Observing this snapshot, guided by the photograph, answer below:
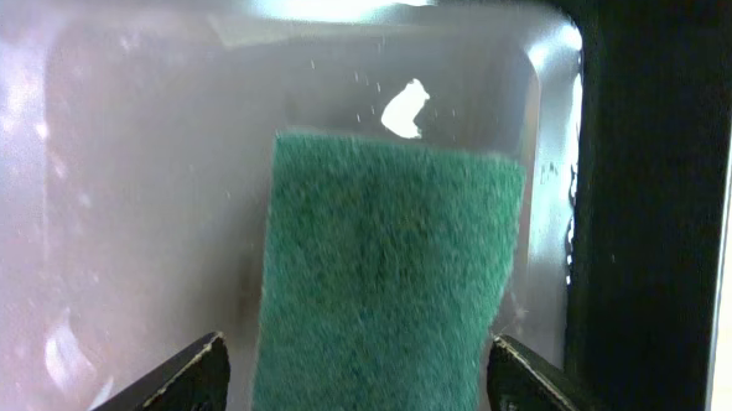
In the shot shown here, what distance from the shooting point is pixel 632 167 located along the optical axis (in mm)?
98

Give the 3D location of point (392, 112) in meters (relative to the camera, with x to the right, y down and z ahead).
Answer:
(0.007, -0.026, 0.113)

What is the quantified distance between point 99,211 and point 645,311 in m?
0.142

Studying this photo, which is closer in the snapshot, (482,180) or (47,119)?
(482,180)

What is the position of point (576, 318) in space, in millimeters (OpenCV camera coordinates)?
(61, 33, 116)

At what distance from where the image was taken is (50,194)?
0.358 ft

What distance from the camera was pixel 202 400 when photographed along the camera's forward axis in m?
0.079

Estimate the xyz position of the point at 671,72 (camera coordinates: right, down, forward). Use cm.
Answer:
(6.6, -2.9, 8.8)

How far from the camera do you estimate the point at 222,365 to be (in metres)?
0.091

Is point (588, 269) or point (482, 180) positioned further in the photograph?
point (588, 269)

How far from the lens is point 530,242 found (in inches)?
4.60

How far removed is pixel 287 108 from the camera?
0.367 ft

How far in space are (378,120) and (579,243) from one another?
6.7 centimetres

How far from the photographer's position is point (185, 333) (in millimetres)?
113

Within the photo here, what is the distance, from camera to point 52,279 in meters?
0.110

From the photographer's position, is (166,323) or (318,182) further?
(166,323)

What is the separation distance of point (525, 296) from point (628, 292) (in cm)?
2.6

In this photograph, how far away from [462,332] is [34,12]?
139 mm

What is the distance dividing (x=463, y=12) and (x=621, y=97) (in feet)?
0.153

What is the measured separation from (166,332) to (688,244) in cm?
13.0

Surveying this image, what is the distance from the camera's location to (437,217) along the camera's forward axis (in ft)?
0.288
